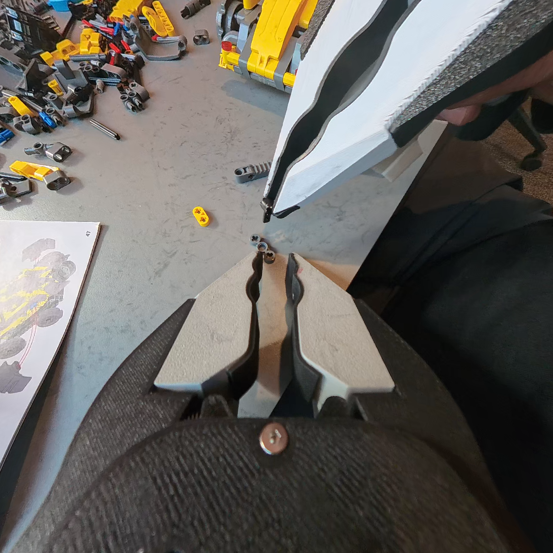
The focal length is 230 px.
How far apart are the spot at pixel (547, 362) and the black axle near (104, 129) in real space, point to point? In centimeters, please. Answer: A string stretched from the spot at pixel (547, 362) to the black axle near (104, 129) would measure 31.6 centimeters.
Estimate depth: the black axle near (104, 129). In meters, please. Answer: From the viewpoint of this photo, the black axle near (104, 129) is 0.190 meters away.
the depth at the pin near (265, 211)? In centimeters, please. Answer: The pin near (265, 211) has a depth from the camera of 13.1 centimeters.
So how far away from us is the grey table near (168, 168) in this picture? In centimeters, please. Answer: The range from the camera to the grey table near (168, 168) is 18.2 centimeters.
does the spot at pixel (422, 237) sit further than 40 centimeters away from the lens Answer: No.
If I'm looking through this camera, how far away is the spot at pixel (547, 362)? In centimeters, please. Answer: From the lens, the spot at pixel (547, 362) is about 10.2 centimeters away.
